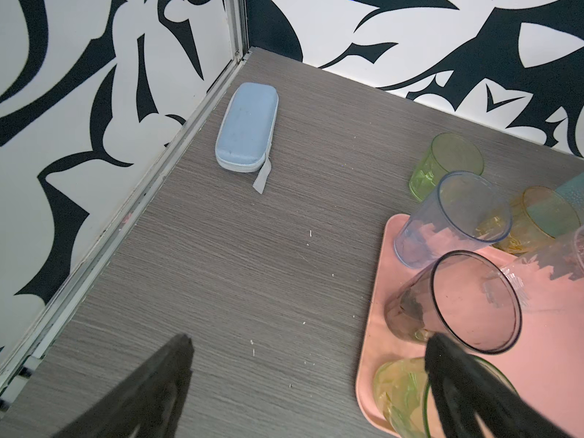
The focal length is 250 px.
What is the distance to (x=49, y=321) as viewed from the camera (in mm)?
352

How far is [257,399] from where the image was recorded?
29.3 cm

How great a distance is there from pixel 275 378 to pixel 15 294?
32.9cm

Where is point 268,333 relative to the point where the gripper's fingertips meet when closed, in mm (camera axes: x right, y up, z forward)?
(-33, -88, 225)

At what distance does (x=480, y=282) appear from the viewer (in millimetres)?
241

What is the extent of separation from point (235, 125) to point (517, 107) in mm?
603

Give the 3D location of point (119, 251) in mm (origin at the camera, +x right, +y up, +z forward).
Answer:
(-233, -40, 353)

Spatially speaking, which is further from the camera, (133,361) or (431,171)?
(431,171)

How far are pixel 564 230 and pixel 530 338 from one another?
0.506 ft

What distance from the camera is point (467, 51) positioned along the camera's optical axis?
45.5cm

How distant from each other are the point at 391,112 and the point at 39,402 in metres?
0.66

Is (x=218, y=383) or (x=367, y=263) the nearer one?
(x=218, y=383)

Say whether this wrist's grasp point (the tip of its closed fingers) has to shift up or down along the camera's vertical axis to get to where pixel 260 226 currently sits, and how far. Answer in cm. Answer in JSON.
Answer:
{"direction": "up", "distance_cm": 3.7}

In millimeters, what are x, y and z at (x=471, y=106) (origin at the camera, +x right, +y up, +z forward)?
(415, 244, 531)

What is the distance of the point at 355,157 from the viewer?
0.45 metres

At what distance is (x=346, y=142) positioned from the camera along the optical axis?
463 mm

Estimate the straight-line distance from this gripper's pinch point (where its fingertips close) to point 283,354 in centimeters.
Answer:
24.3

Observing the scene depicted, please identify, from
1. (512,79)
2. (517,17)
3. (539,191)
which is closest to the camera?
(539,191)

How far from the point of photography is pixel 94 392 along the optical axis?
28.9cm

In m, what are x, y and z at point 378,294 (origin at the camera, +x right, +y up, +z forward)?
(0.125, -0.100, 0.347)

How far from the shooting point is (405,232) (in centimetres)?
33.7

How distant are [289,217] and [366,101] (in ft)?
1.04

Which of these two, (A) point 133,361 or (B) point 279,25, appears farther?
(B) point 279,25

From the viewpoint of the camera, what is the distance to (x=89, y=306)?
32.3 centimetres

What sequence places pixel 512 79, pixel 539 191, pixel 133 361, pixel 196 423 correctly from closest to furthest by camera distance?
1. pixel 196 423
2. pixel 133 361
3. pixel 539 191
4. pixel 512 79

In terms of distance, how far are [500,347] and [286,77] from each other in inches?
21.34

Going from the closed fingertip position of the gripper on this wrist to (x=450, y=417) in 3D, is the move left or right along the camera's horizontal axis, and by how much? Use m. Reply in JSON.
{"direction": "right", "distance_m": 0.047}
